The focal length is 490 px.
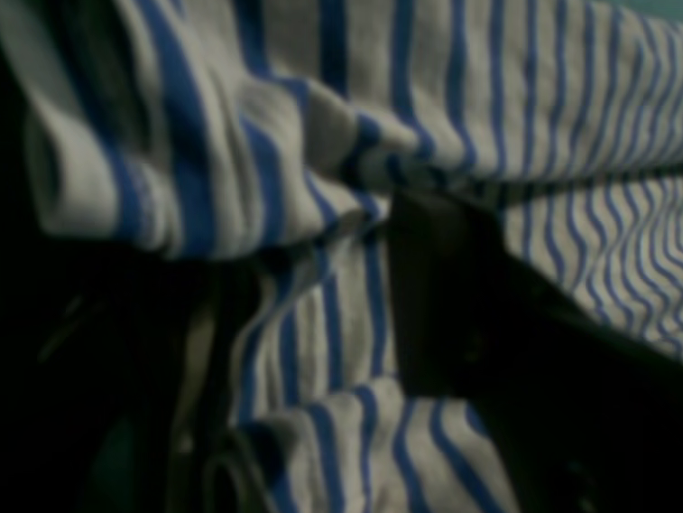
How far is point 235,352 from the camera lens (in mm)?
113

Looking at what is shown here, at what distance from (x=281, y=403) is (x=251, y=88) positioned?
75mm

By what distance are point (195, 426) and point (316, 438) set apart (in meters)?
0.028

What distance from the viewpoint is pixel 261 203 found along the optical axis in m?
0.101

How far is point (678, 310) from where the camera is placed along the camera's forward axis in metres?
0.274

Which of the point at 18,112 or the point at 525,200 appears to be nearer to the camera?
the point at 18,112

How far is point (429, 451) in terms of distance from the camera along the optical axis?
13.3 centimetres

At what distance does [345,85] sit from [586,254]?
0.502 ft

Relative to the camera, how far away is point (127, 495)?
10.3 centimetres

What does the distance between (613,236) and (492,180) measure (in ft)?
0.347

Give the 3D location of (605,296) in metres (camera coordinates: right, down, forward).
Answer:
(0.123, 0.019, 0.239)

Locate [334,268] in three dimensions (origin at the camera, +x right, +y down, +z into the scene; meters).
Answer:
(-0.002, 0.003, 0.129)

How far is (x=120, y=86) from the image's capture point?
7.8cm

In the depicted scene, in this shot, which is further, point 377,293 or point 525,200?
point 525,200

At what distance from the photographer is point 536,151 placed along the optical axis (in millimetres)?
177

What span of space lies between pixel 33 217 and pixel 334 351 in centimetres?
7.8

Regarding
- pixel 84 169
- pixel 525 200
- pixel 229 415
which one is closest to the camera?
pixel 84 169

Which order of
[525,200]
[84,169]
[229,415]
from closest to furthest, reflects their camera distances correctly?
[84,169] < [229,415] < [525,200]

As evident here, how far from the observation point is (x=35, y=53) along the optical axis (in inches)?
3.02

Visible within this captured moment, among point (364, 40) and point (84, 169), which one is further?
point (364, 40)

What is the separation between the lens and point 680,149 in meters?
0.253

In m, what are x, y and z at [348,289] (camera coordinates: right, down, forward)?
(0.002, 0.009, 0.134)
